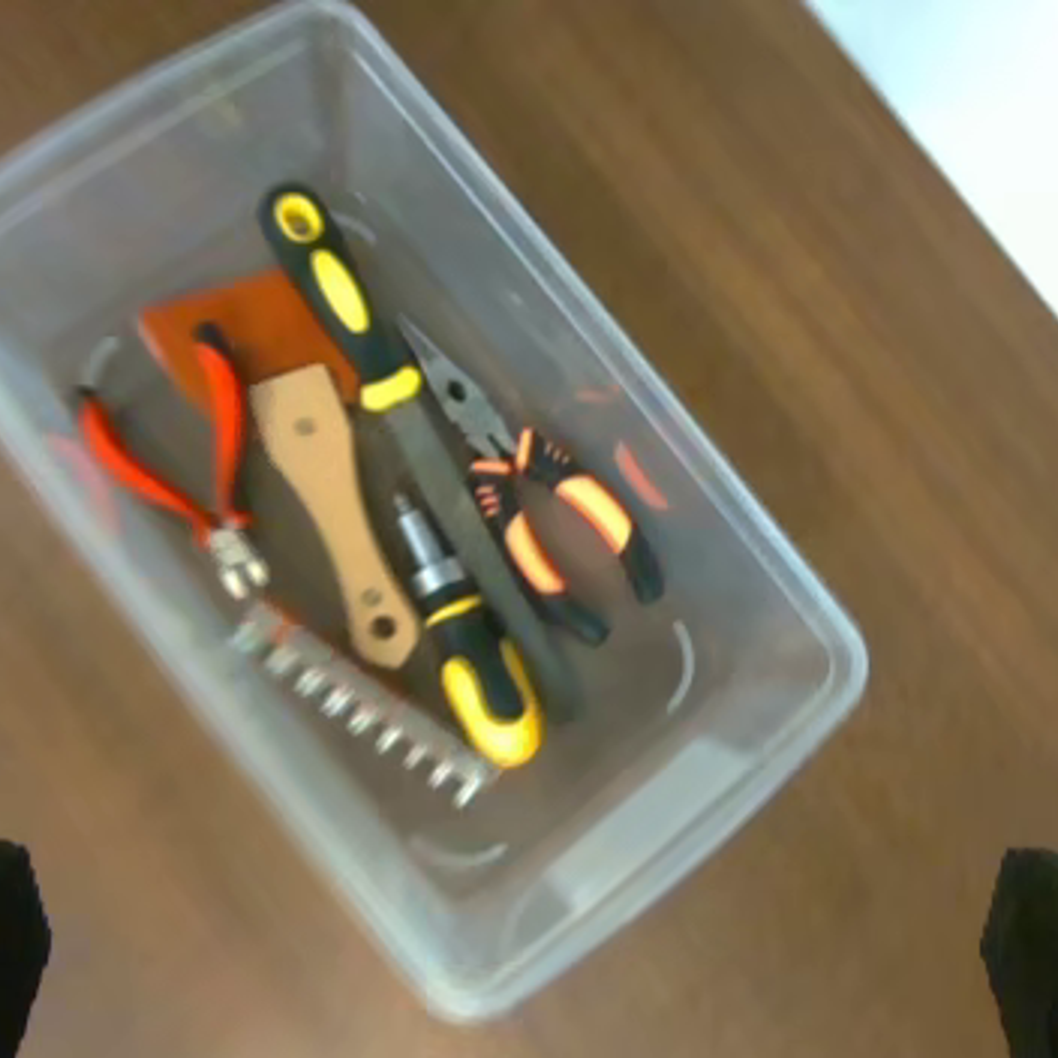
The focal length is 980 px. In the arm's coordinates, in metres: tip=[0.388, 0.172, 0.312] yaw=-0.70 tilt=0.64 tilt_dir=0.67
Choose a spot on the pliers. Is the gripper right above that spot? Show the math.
Pliers: pixel (518, 455)
Spot straight below the gripper: (402, 771)
Offset right in the picture ≈ 0.045 m
Offset up in the picture ≈ 0.132 m
Picture right, in the arm's axes = (cos(yaw), sin(yaw)) = (cos(-0.70), sin(-0.70)) = (0.765, -0.644)
Picture up, in the arm's axes = (-sin(yaw), cos(yaw)) = (0.644, 0.765)
Move = offset right · picture right + offset up · picture up = 0.045 · (0.765, -0.644) + 0.132 · (0.644, 0.765) = (0.119, 0.072) m
Goal = tip + move = (0.388, 0.172) + (0.119, 0.072) = (0.507, 0.244) m
Length of the move = √(0.119² + 0.072²) = 0.139 m
Lined up (within 0.02 m)? 0.139 ≥ 0.02, so no
